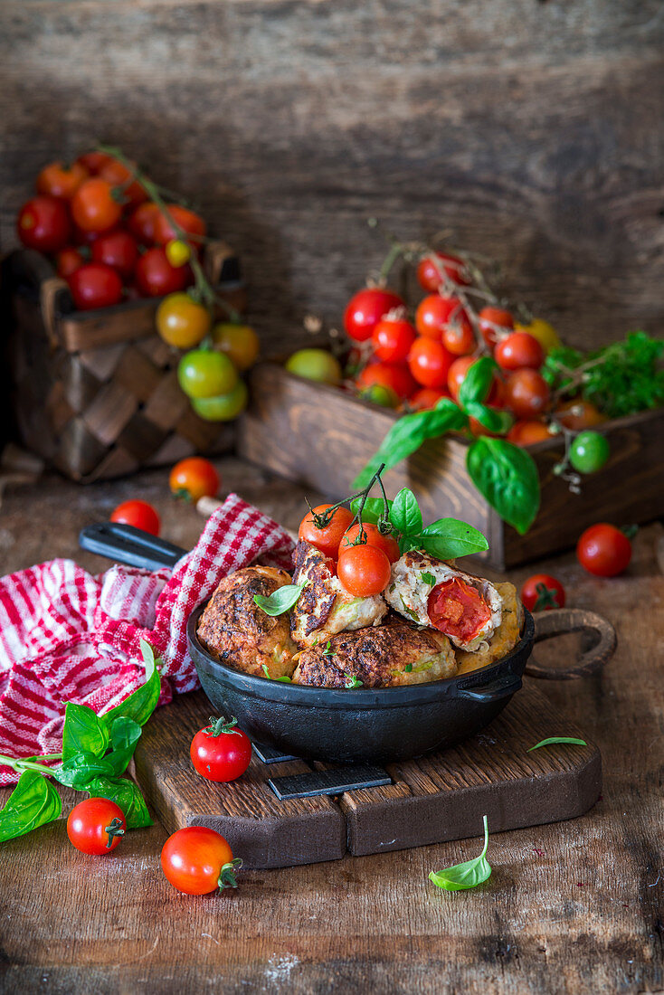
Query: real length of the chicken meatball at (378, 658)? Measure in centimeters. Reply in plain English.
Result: The maximum extent of the chicken meatball at (378, 658) is roughly 6.7 cm.
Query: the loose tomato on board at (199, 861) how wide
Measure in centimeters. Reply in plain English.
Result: The loose tomato on board at (199, 861) has a width of 2.9 cm.
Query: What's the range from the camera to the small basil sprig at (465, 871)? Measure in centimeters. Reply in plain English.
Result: From where the picture was taken, the small basil sprig at (465, 871) is about 64.3 cm away.
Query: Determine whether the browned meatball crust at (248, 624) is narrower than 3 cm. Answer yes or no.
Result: No
